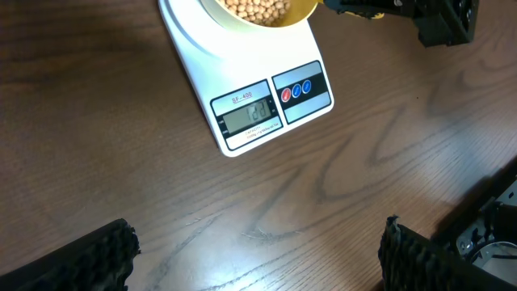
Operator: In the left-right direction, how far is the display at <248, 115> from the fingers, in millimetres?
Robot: 13 millimetres left.
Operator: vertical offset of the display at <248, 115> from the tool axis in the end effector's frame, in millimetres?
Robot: 21 millimetres down.
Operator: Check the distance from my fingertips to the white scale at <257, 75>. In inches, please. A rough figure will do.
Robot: 8 inches.
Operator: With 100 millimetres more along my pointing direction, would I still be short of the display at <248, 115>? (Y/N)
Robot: Y.
